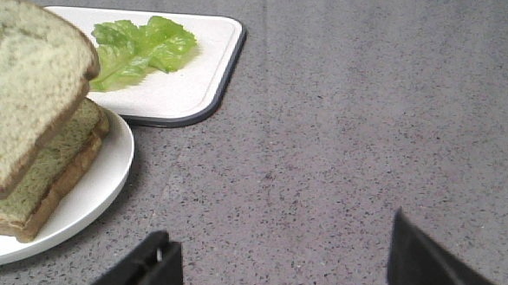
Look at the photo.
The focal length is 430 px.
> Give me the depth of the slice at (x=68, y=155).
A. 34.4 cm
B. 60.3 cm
A.
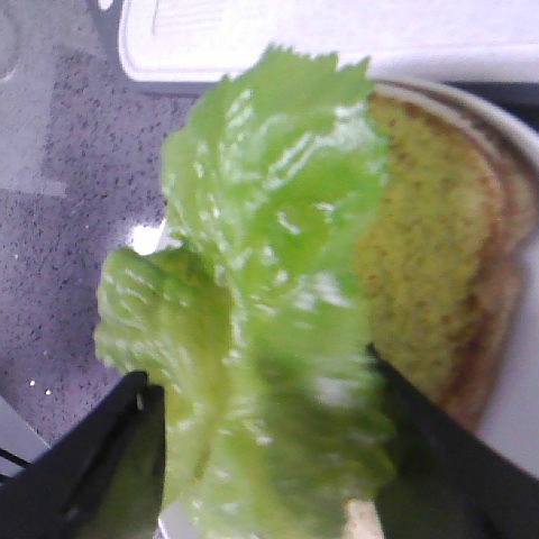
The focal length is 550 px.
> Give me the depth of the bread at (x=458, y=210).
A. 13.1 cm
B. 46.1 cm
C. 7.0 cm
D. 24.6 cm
A.
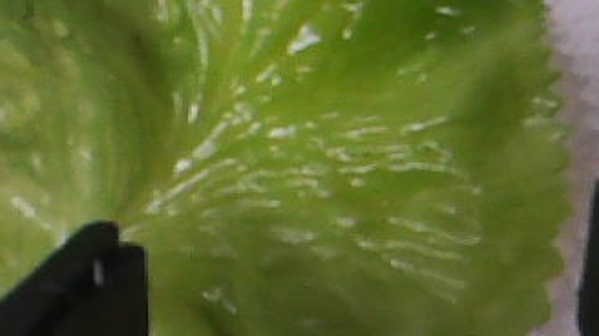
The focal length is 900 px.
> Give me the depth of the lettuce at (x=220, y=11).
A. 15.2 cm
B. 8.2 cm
A.
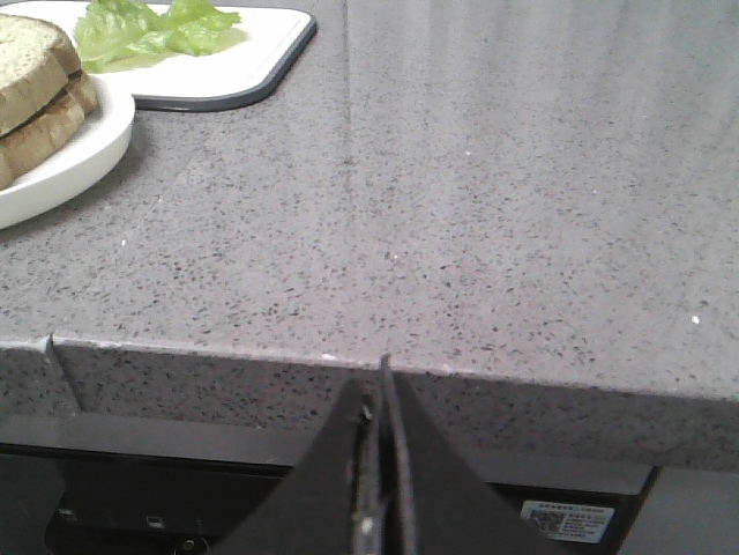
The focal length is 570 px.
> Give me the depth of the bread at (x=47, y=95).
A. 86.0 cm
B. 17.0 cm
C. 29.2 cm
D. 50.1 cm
C.
